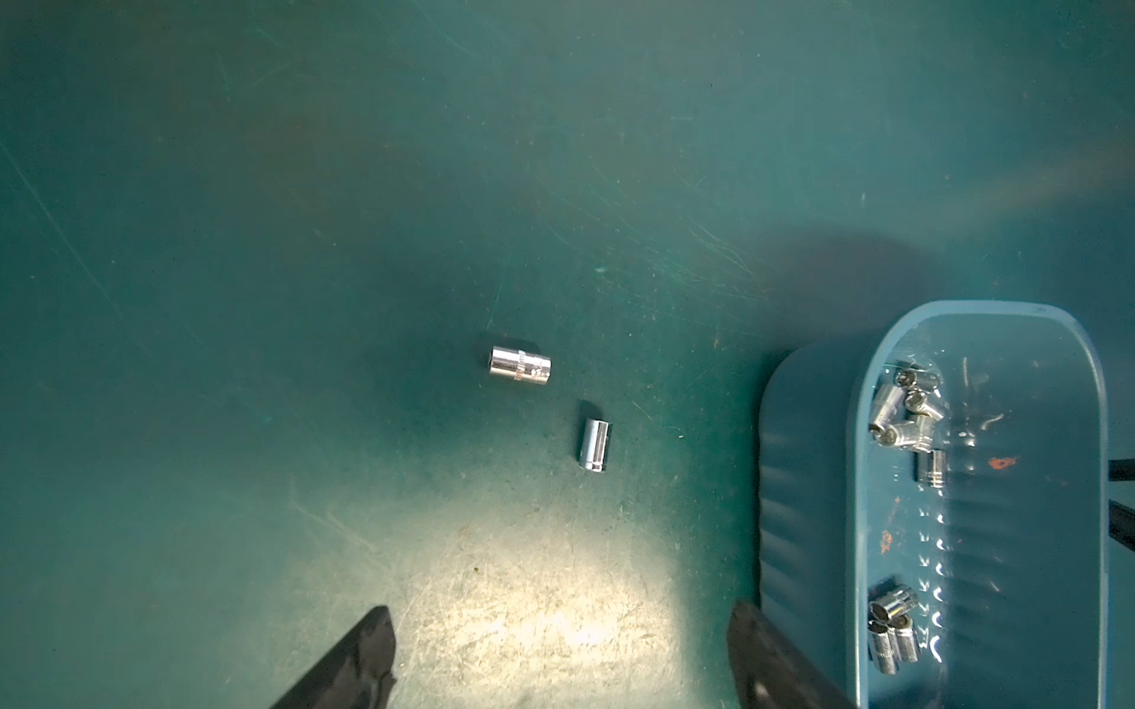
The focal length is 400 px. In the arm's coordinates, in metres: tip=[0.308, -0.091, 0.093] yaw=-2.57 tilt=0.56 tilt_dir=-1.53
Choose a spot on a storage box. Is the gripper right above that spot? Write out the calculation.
Storage box: pixel (806, 490)
Where the gripper would land: (508, 495)
Offset right in the image ≈ 0.119 m
Offset up in the image ≈ 0.002 m
Image right, in the arm's axes = (cos(yaw), sin(yaw)) = (cos(-2.57), sin(-2.57)) = (-0.841, -0.541)
Image up, in the arm's axes = (-sin(yaw), cos(yaw)) = (0.541, -0.841)
Move = offset right * image right + offset up * image up = 0.119 * (-0.841, -0.541) + 0.002 * (0.541, -0.841) = (-0.099, -0.066) m
Goal = tip + move = (0.308, -0.091) + (-0.099, -0.066) = (0.209, -0.157) m
Length of the move = sqrt((-0.099)^2 + (-0.066)^2) = 0.119 m
Lined up (within 0.02 m)? 0.119 >= 0.02, so no
